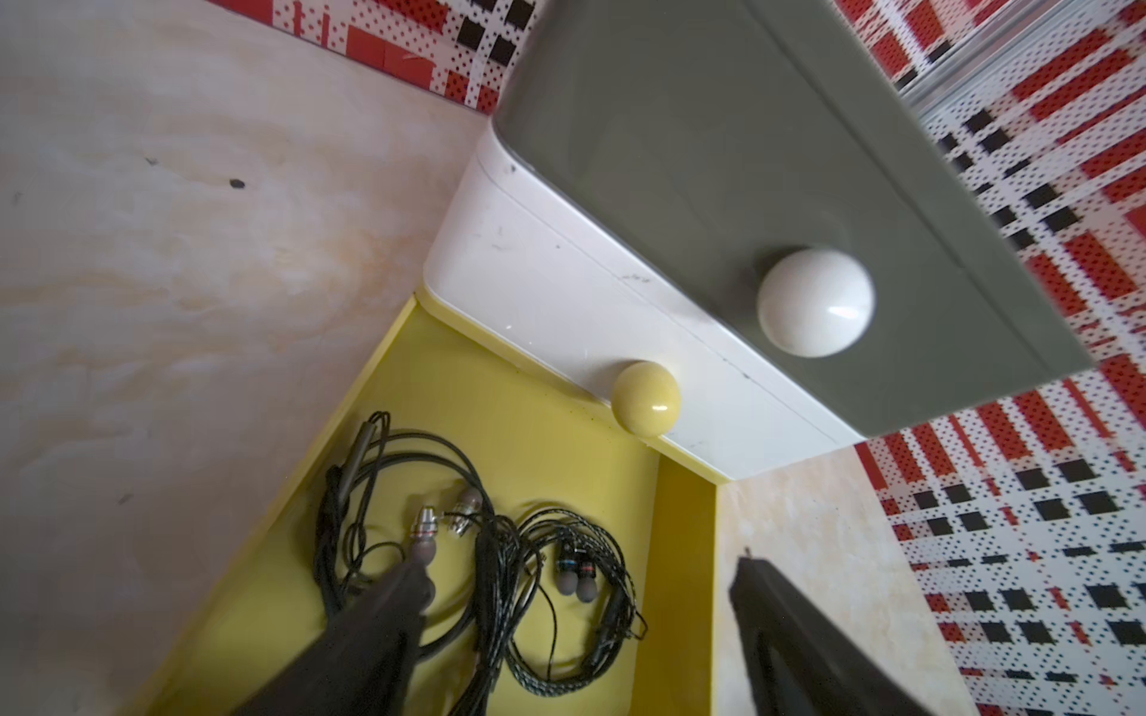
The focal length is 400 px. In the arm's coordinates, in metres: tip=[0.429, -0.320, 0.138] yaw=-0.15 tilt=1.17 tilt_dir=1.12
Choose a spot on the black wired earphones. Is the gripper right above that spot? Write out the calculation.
Black wired earphones: at (527, 589)
Spot straight below the gripper: (422, 615)
Error right in the picture ≈ 0.046 m
Error up in the picture ≈ 0.011 m
Picture right, in the arm's axes = (cos(yaw), sin(yaw)) = (cos(-0.15), sin(-0.15)) = (0.989, -0.149)
Picture up, in the arm's axes = (-sin(yaw), cos(yaw)) = (0.149, 0.989)
Move = error right × picture right + error up × picture up = 0.046 × (0.989, -0.149) + 0.011 × (0.149, 0.989) = (0.047, 0.004) m
Target = tip + move = (0.429, -0.320) + (0.047, 0.004) = (0.476, -0.316) m
Distance to move = √(0.047² + 0.004²) = 0.047 m
Lined up (within 0.02 m)? 0.047 ≥ 0.02, so no
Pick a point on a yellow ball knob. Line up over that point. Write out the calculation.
Yellow ball knob: at (646, 397)
Spot straight below the gripper: (422, 615)
Error right in the picture ≈ 0.039 m
Error up in the picture ≈ 0.063 m
Picture right, in the arm's axes = (cos(yaw), sin(yaw)) = (cos(-0.15), sin(-0.15)) = (0.989, -0.149)
Picture up, in the arm's axes = (-sin(yaw), cos(yaw)) = (0.149, 0.989)
Move = error right × picture right + error up × picture up = 0.039 × (0.989, -0.149) + 0.063 × (0.149, 0.989) = (0.048, 0.056) m
Target = tip + move = (0.429, -0.320) + (0.048, 0.056) = (0.477, -0.264) m
Distance to move = √(0.048² + 0.056²) = 0.074 m
Lined up before the move (within 0.02 m)? 0.074 ≥ 0.02, so no
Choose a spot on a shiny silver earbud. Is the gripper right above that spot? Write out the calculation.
Shiny silver earbud: at (424, 527)
Spot straight below the gripper: (422, 615)
Error right in the picture ≈ -0.008 m
Error up in the picture ≈ 0.033 m
Picture right, in the arm's axes = (cos(yaw), sin(yaw)) = (cos(-0.15), sin(-0.15)) = (0.989, -0.149)
Picture up, in the arm's axes = (-sin(yaw), cos(yaw)) = (0.149, 0.989)
Move = error right × picture right + error up × picture up = -0.008 × (0.989, -0.149) + 0.033 × (0.149, 0.989) = (-0.003, 0.034) m
Target = tip + move = (0.429, -0.320) + (-0.003, 0.034) = (0.426, -0.286) m
Distance to move = √((-0.003)² + 0.034²) = 0.034 m
Lined up (within 0.02 m)? 0.034 ≥ 0.02, so no
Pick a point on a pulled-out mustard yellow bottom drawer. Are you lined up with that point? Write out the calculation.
Pulled-out mustard yellow bottom drawer: at (682, 558)
Spot straight below the gripper: (422, 615)
Error right in the picture ≈ 0.131 m
Error up in the picture ≈ 0.028 m
Picture right, in the arm's axes = (cos(yaw), sin(yaw)) = (cos(-0.15), sin(-0.15)) = (0.989, -0.149)
Picture up, in the arm's axes = (-sin(yaw), cos(yaw)) = (0.149, 0.989)
Move = error right × picture right + error up × picture up = 0.131 × (0.989, -0.149) + 0.028 × (0.149, 0.989) = (0.134, 0.008) m
Target = tip + move = (0.429, -0.320) + (0.134, 0.008) = (0.563, -0.312) m
Distance to move = √(0.134² + 0.008²) = 0.134 m
Lined up (within 0.02 m)? 0.134 ≥ 0.02, so no
